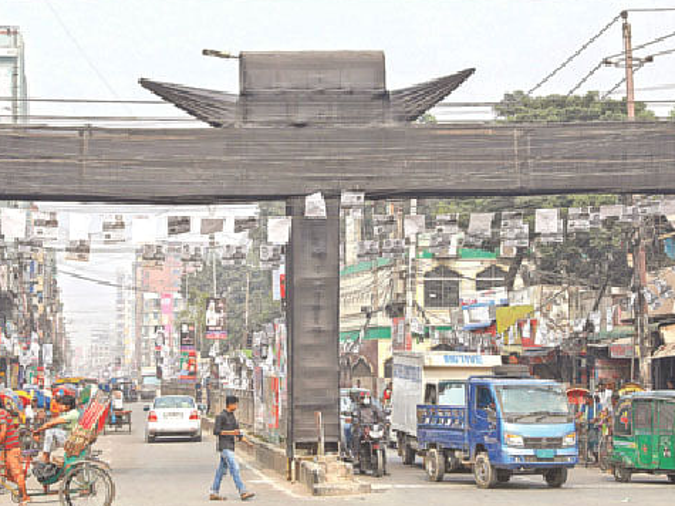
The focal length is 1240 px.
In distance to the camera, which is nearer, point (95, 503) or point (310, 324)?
point (95, 503)

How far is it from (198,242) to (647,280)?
16894 mm

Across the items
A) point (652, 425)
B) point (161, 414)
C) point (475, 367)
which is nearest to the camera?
point (652, 425)

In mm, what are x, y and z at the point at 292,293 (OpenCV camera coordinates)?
(-946, 842, 25730)

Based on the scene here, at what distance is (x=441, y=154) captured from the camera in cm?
2546

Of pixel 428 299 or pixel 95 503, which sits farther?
pixel 428 299

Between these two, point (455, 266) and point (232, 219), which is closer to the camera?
point (232, 219)

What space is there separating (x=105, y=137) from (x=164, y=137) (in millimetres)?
1168

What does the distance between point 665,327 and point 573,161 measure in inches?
711

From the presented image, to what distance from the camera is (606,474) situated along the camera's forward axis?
1156 inches

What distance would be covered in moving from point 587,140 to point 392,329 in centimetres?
3868

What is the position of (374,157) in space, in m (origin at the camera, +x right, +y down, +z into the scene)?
(0.76, -1.97, 25.56)

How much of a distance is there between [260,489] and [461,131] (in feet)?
27.2

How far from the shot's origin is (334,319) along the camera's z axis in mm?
25721

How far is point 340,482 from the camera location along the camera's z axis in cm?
2263

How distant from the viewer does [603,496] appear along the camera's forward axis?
71.4 feet

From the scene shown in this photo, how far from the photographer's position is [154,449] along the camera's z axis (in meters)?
40.5

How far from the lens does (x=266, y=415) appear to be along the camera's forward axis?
36449mm

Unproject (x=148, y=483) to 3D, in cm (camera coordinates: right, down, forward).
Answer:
(-396, 484, 2579)

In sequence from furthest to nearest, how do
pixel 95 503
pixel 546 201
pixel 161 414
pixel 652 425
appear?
1. pixel 546 201
2. pixel 161 414
3. pixel 652 425
4. pixel 95 503

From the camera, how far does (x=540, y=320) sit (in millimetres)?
49193

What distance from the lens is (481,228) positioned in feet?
93.0

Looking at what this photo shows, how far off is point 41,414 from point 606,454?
1339cm
